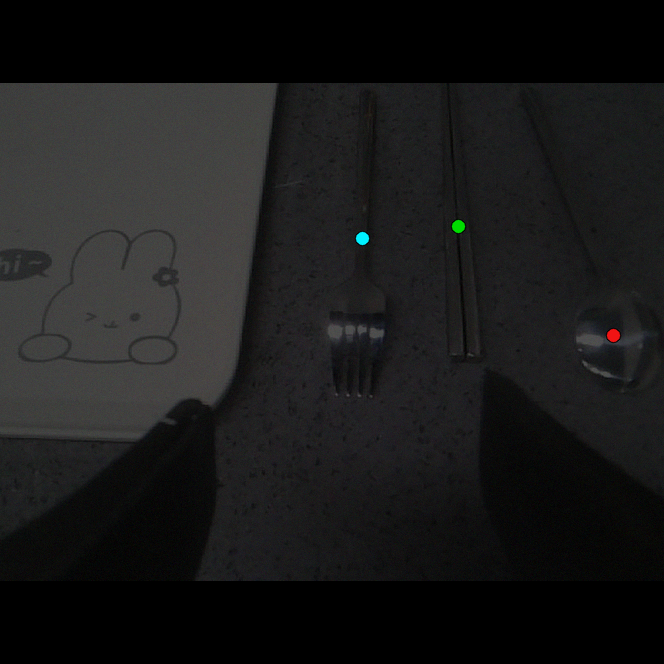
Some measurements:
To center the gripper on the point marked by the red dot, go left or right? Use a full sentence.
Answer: The point marked by the red dot is positioned to the gripper's right.
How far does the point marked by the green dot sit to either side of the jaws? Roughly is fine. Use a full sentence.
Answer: The left/right displacement of the point marked by the green dot relative to the tool tip is 5 cm right.
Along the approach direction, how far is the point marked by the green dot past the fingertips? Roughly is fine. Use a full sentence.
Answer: Only counting the approach direction, the point marked by the green dot is forward of the fingertip plane by 19 cm.
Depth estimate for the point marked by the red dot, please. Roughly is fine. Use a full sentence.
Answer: The distance from the camera to the point marked by the red dot is 26 cm.
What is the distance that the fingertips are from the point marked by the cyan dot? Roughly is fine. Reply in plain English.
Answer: Straight-line range from the fingertips to the point marked by the cyan dot: 18 cm.
